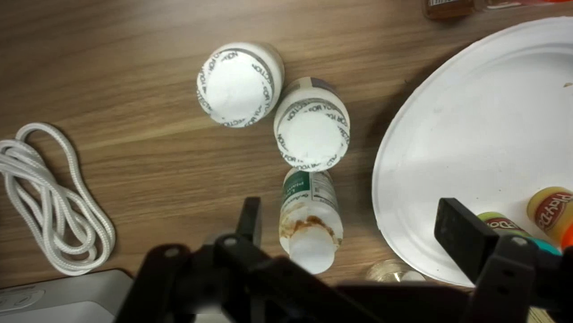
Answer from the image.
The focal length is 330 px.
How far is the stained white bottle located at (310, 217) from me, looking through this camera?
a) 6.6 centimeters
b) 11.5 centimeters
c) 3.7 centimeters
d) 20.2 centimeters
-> d)
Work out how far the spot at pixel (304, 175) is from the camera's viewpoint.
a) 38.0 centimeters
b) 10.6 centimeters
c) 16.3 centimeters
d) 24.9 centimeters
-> d)
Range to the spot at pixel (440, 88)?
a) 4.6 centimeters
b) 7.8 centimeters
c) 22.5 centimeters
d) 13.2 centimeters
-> c)
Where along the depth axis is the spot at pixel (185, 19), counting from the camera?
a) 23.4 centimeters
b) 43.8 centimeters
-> a)
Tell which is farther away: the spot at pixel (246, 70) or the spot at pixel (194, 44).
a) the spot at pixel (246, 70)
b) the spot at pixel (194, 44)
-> b)
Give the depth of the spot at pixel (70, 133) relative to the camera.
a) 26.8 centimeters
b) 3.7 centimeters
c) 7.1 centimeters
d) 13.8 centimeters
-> a)
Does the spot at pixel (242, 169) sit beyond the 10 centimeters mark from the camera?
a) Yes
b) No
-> a)
